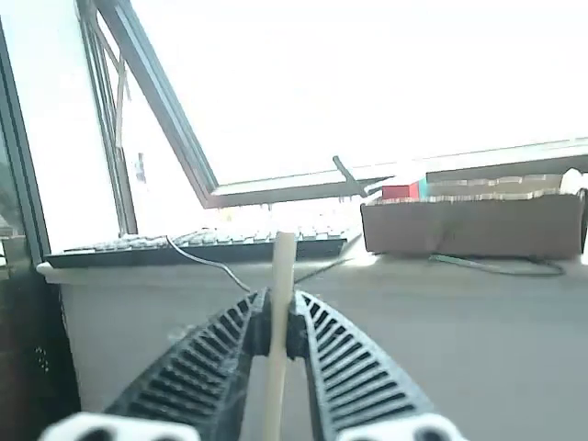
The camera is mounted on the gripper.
Operator: How far does the camera sit from the point at (92, 117)?
1) 1.099 m
2) 2.542 m
3) 1.672 m
4) 0.723 m
Robot: 4)
Operator: How far is the point at (18, 346) from me, looking through this camera?
1) 1.064 m
2) 0.631 m
3) 0.375 m
Robot: 2)
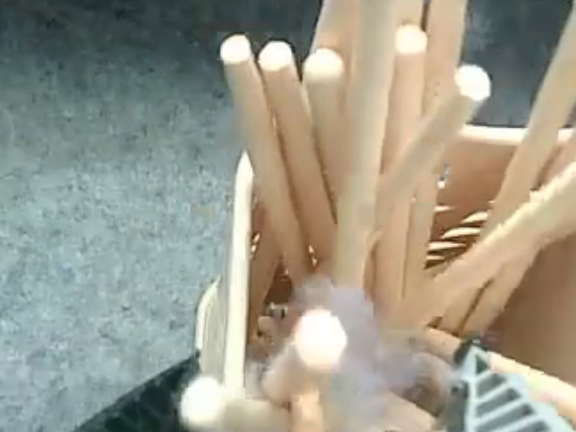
Operator: How far does the camera sit from the point at (486, 20)?
1) 0.335 m
2) 0.157 m
3) 0.073 m
Robot: 1)
Operator: How far is the point at (84, 20) from me, looking through this camera?
1) 0.903 m
2) 0.310 m
3) 0.633 m
4) 0.443 m
Robot: 2)
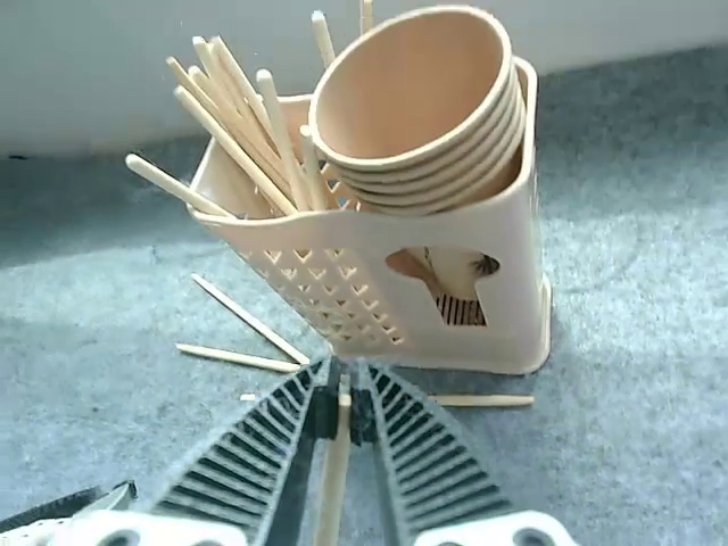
Operator: How far does the camera sit from the point at (686, 179)?
1) 0.558 m
2) 0.202 m
3) 0.929 m
4) 0.336 m
Robot: 4)
Operator: How far is the basket near (501, 296) from me, looking through this camera?
1) 0.145 m
2) 0.089 m
3) 0.378 m
4) 0.234 m
Robot: 4)
